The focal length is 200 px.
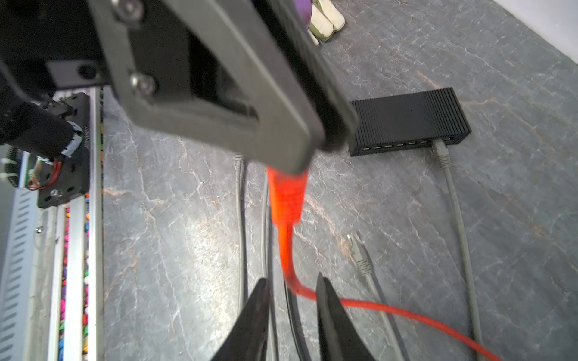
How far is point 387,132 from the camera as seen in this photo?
0.833 ft

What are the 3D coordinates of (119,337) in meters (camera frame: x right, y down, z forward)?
(-0.199, 0.177, 0.234)

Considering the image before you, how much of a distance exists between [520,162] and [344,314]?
0.324 m

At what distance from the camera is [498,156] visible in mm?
256

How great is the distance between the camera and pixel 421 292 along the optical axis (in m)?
0.215

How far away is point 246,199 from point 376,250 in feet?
0.563

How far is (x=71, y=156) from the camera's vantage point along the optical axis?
320 millimetres

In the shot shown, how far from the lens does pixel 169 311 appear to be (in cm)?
23.6

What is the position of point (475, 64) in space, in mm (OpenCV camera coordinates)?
(279, -155, 308)

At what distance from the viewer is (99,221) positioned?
29.2cm

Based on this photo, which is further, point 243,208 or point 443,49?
point 443,49

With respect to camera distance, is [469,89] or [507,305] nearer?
[507,305]

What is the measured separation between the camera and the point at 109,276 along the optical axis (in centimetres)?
25.9

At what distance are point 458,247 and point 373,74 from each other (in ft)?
0.821

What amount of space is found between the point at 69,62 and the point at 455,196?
324 millimetres

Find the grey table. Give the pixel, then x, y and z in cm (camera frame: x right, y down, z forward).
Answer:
[175,250], at (-15.0, 9.2, 26.1)

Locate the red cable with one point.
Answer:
[390, 309]

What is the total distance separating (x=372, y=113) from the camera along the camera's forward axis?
10.48 inches

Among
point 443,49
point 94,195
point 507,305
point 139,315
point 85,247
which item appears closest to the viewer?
point 507,305
